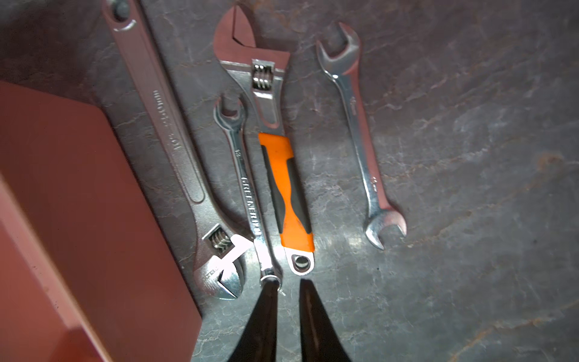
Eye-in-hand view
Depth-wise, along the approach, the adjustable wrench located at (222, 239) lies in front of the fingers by 7 cm.
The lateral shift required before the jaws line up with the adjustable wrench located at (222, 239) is 6 cm to the left.
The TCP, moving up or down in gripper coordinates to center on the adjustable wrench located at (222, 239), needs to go 4 cm down.
